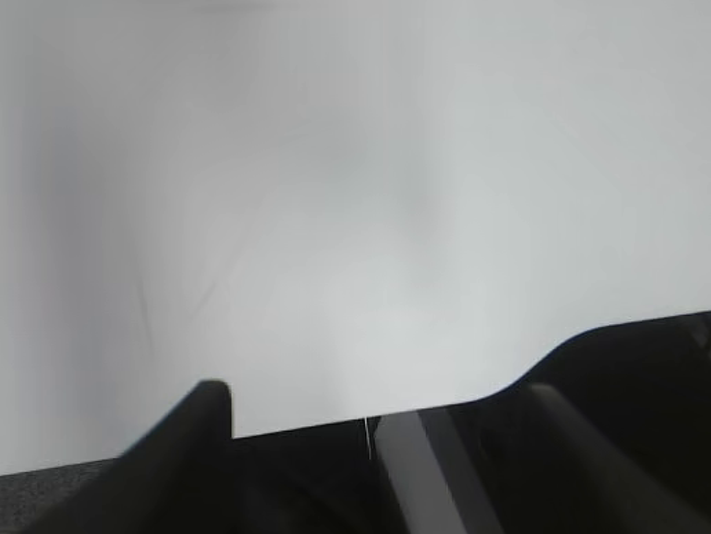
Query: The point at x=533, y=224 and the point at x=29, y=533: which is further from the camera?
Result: That would be the point at x=533, y=224.
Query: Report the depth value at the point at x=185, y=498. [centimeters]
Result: It's 9.5 cm away.
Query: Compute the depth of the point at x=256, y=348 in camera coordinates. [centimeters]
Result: 28.1 cm, roughly.
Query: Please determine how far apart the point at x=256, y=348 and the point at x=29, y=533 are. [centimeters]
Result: Approximately 20.6 cm.
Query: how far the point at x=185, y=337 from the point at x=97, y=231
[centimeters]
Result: Close to 5.5 cm.
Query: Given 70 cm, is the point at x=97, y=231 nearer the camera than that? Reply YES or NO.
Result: YES.
